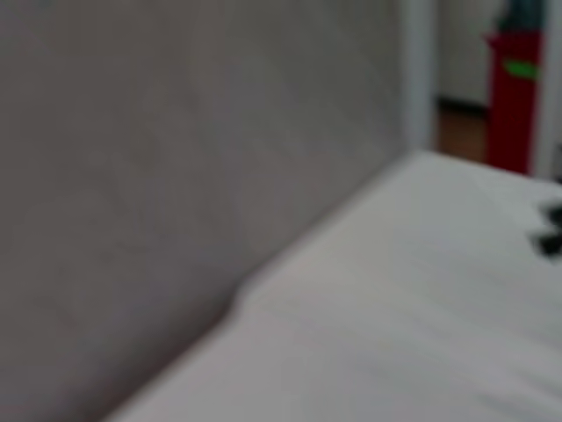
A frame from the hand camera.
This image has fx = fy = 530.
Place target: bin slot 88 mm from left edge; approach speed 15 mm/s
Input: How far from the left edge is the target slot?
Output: 88 mm
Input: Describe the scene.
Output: A broad white surface, perhaps a covered table, runs alongside a plain grey wall or panel. At the upper right, past a pale upright frame, there is a red object with a bright green patch and a bit of brown floor. Something small and dark sits at the right edge.
Input: What's the depth to the table at x=395, y=308? Use inches. A rough figure will do. Reply in plain English.
Output: The camera sees the table at x=395, y=308 at a depth of 25 in.
Input: Which is farther away in this picture, point x=249, y=280 or point x=193, y=358? Reply in plain English.
Output: Comparing how far point x=249, y=280 and point x=193, y=358 are from the camera, the farther is point x=249, y=280.
Input: Under 50 in from the camera, point x=226, y=112? Return a boolean.
Output: True
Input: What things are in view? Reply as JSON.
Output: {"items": ["white surface", "grey wall or panel", "pale upright frame", "red object with green patch", "brown floor", "small dark object"]}
Input: Taking point x=267, y=404 as the reference, how far behind it is point x=205, y=227 in depth? Use inches. A rough figure will do. Reply in plain English.
Output: The depth offset of point x=205, y=227 relative to point x=267, y=404 is 3 in.
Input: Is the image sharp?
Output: No, the whole image is very blurry.
